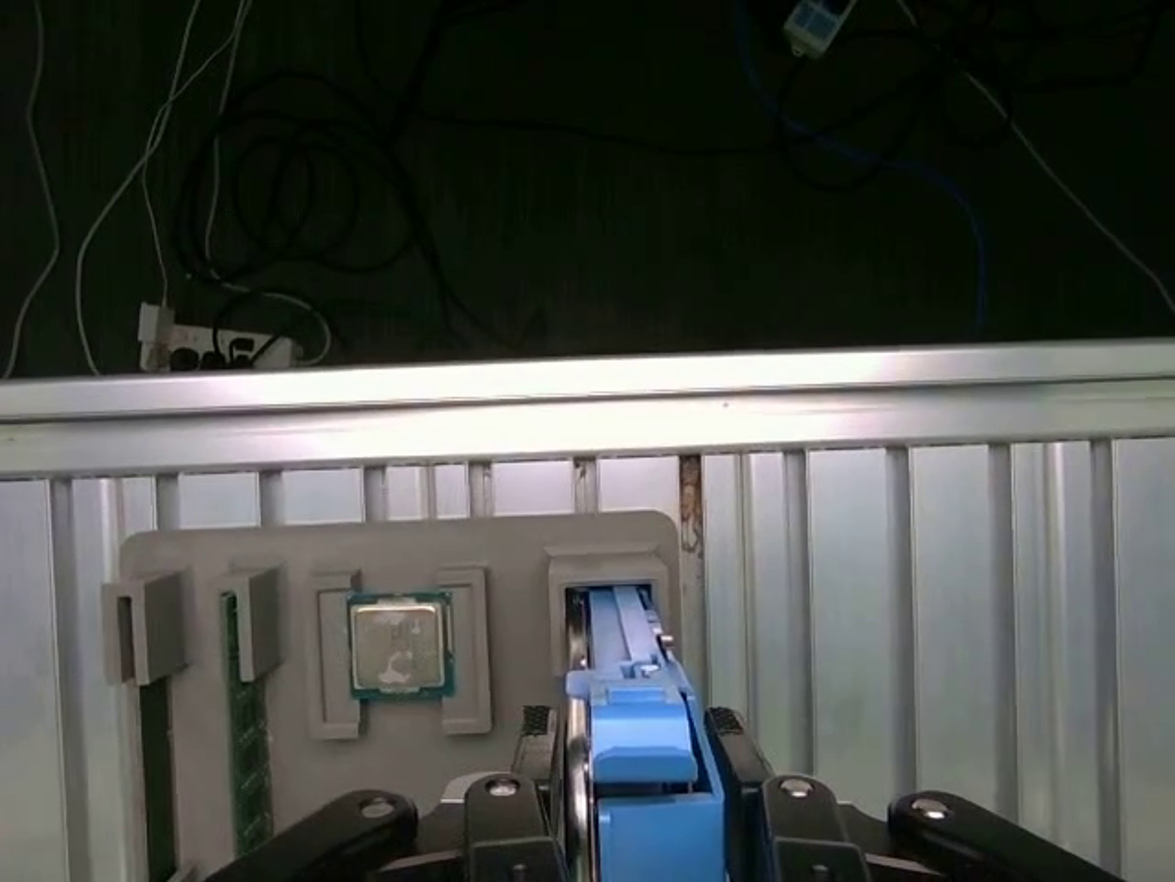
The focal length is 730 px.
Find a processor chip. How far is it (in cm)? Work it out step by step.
Location: (399, 644)
Edges: (399, 596), (403, 699)
Apparent span = √((403 − 399)² + (699 − 596)²) = 103 px
Actual span ≈ 3.7 cm
Depth = focal length × actual span / apparent span = 730 × 3.7 / 103 = 26.2 cm
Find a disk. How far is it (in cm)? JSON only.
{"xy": [641, 737], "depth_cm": 12.6}
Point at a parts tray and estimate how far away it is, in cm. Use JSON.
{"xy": [204, 554], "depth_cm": 26.5}
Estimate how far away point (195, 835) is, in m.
0.27
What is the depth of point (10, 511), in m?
0.27
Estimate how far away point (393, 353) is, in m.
1.11
